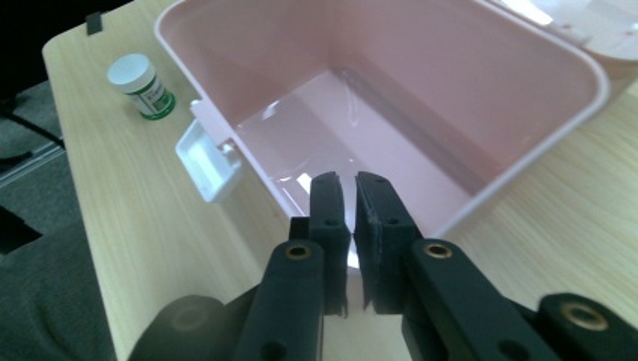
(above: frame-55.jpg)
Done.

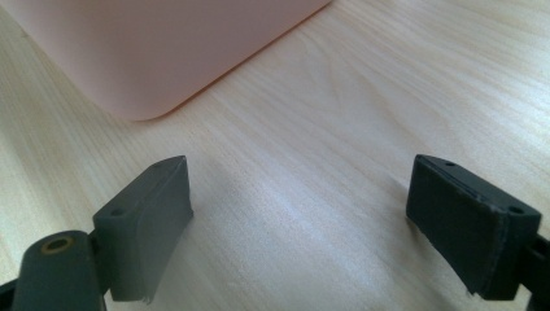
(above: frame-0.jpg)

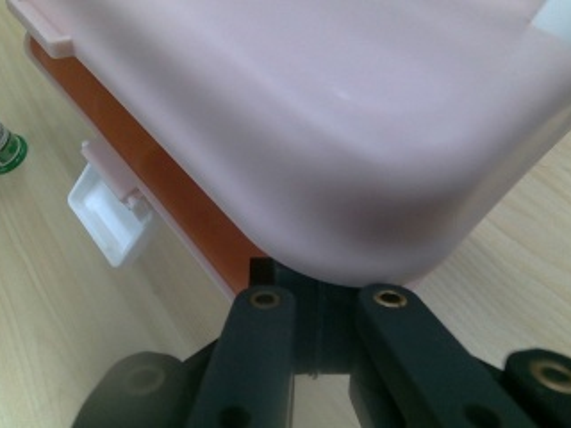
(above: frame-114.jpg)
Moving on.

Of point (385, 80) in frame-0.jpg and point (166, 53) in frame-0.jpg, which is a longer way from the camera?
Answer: My answer is point (385, 80) in frame-0.jpg.
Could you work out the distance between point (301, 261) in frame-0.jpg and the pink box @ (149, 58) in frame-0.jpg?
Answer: It comes to 8.8 cm.
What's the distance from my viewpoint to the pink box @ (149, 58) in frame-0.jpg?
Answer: The pink box @ (149, 58) in frame-0.jpg sits about 9.9 cm away.
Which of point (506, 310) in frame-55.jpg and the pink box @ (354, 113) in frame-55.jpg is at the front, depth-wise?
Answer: It's point (506, 310) in frame-55.jpg.
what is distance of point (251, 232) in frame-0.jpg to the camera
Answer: About 10.1 cm from the camera.
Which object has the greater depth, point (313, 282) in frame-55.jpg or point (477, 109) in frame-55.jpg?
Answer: Point (477, 109) in frame-55.jpg, by depth.
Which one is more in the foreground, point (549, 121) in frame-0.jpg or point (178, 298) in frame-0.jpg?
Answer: Closer: point (178, 298) in frame-0.jpg
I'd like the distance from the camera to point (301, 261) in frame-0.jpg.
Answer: About 9.6 cm from the camera.
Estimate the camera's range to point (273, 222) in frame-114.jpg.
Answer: It's roughly 8.2 cm from the lens.
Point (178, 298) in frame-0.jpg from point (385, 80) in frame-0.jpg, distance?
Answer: Roughly 12.5 cm in a straight line.
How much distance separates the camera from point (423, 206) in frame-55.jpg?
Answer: Depth: 25.8 cm.
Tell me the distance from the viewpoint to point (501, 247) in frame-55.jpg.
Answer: Its depth is about 24.0 cm.
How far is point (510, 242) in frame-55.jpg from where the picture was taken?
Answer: Point (510, 242) in frame-55.jpg sits about 24.1 cm away.
